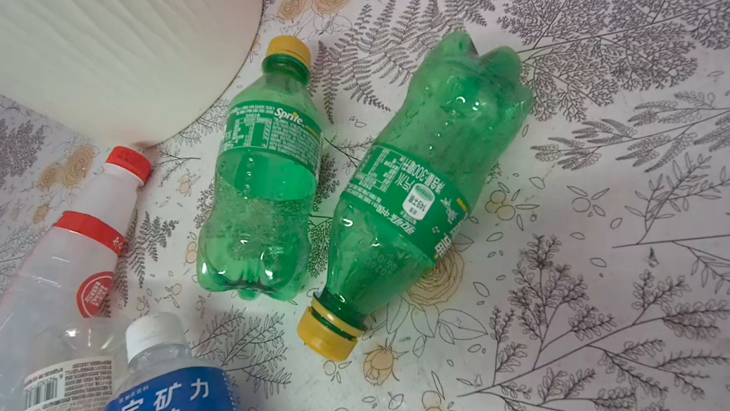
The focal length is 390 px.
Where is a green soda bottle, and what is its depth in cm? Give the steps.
Pixel: (416, 185)
Edges: (317, 351), (498, 48)
Apparent size = sqrt((498 - 317)^2 + (351 - 48)^2) = 353 px
Physical size ≈ 15.6 cm
Depth = focal length * physical size / apparent size = 390 * 15.6 / 353 = 17.2 cm
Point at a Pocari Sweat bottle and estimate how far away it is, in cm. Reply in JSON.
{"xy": [174, 391], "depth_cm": 19.0}
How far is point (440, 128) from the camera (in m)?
0.176
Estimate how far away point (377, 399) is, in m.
0.206
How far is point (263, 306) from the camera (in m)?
0.252
